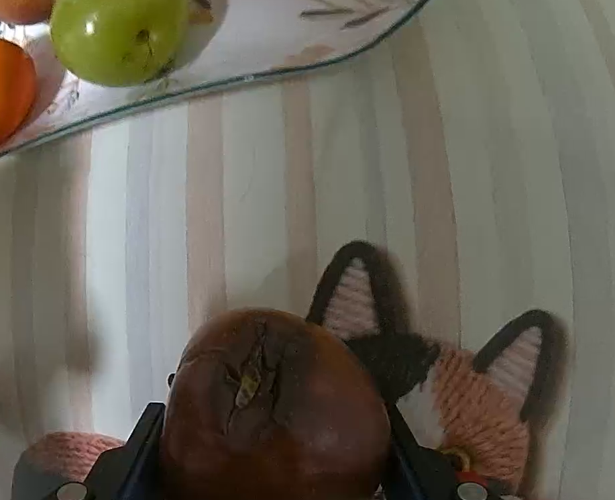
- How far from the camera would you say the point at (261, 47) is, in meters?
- About 0.147 meters
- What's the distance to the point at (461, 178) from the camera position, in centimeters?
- About 13.8 centimeters
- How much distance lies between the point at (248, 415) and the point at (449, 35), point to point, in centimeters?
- About 15.4 centimeters
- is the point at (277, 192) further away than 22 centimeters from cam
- No
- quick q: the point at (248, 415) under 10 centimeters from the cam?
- Yes
